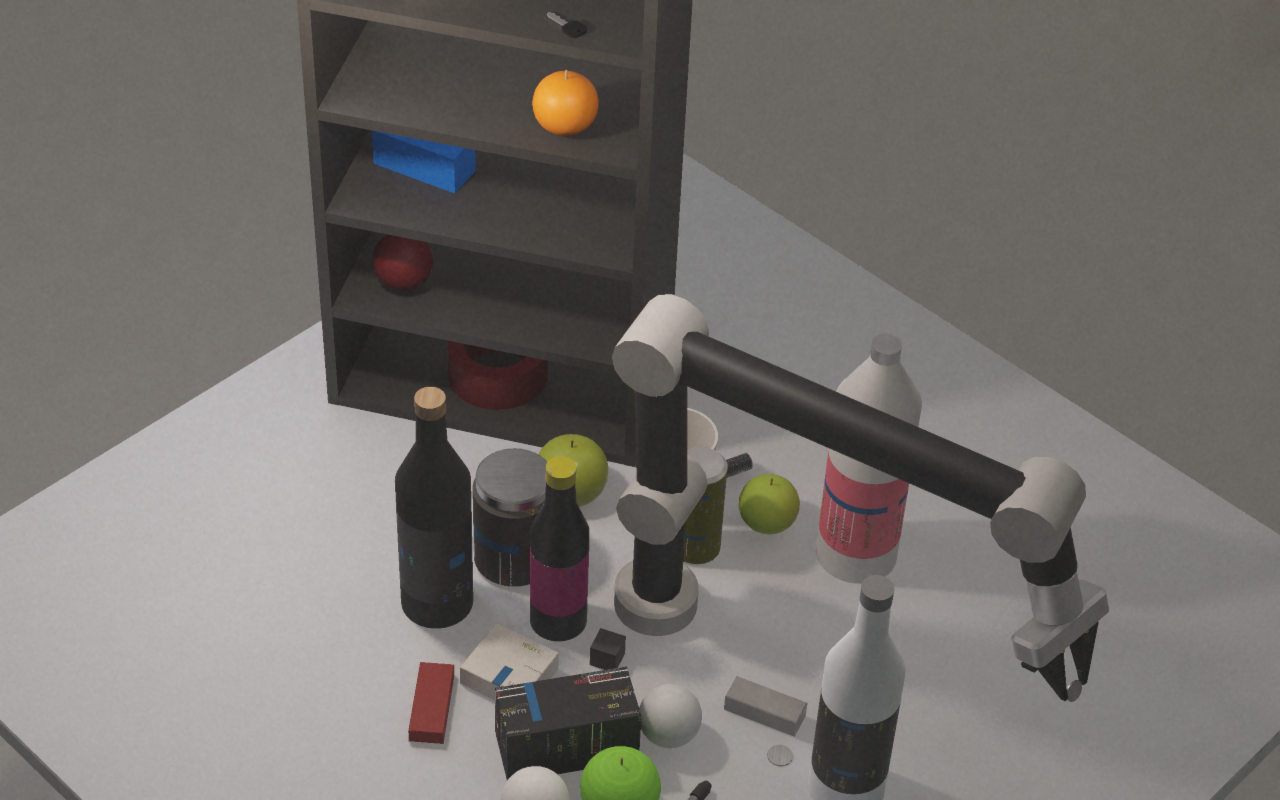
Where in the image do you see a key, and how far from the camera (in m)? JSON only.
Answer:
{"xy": [570, 26], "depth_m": 2.362}

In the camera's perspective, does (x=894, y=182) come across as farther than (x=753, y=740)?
Yes

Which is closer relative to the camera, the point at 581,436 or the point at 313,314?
the point at 581,436

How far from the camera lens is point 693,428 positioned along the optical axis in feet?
8.716

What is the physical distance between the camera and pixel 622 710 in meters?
2.390

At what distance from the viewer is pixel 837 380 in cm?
283.5

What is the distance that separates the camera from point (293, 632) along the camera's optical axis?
8.333 ft

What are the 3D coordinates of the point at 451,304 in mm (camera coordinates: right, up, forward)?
(-206, 105, 2683)

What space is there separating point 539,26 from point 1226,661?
970mm

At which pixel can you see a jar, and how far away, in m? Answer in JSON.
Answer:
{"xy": [506, 513], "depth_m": 2.512}

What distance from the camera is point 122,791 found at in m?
2.391

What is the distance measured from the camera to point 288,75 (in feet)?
15.108

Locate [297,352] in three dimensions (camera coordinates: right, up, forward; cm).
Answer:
(-39.7, 5.5, 283.6)

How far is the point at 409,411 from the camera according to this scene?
2.756 m

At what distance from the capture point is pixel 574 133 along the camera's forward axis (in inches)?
96.32

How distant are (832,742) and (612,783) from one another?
0.213 meters

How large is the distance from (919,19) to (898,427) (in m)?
2.674

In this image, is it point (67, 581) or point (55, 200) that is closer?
point (67, 581)

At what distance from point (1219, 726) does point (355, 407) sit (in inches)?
39.65
